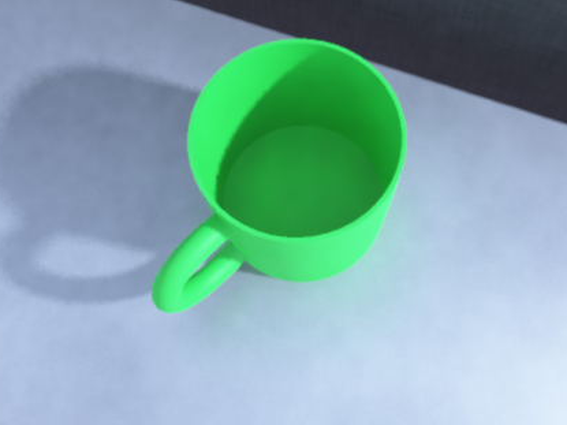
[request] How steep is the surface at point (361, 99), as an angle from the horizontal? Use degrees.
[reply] 89°
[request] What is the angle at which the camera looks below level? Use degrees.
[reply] 73°
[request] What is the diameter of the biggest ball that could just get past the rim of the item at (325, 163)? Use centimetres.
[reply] 7.1 cm
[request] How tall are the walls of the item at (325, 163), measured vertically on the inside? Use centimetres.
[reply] 7.2 cm
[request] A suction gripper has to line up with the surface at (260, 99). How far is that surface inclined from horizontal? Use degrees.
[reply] 88°
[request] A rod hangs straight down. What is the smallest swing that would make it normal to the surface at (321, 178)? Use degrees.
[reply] 0°
